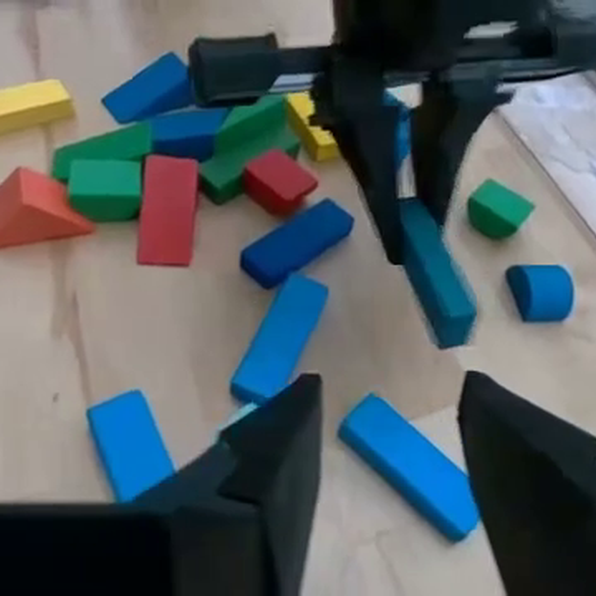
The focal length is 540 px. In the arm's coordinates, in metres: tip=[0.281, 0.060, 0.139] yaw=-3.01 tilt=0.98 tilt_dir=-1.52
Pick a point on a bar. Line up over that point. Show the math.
Bar: pixel (431, 273)
Where the gripper would land: (331, 546)
Gap right in the picture: about 0.032 m
Gap up in the picture: about 0.090 m
Picture right, in the arm's axes = (cos(yaw), sin(yaw)) = (cos(-3.01), sin(-3.01)) = (-0.991, -0.131)
Picture up, in the arm's axes = (-sin(yaw), cos(yaw)) = (0.131, -0.991)
Move = gap right * picture right + gap up * picture up = 0.032 * (-0.991, -0.131) + 0.090 * (0.131, -0.991) = (-0.020, -0.093) m
Target = tip + move = (0.281, 0.060) + (-0.020, -0.093) = (0.261, -0.033) m
Distance to move = sqrt((-0.020)^2 + (-0.093)^2) = 0.095 m
Lined up already (within 0.02 m)? 0.095 >= 0.02, so no
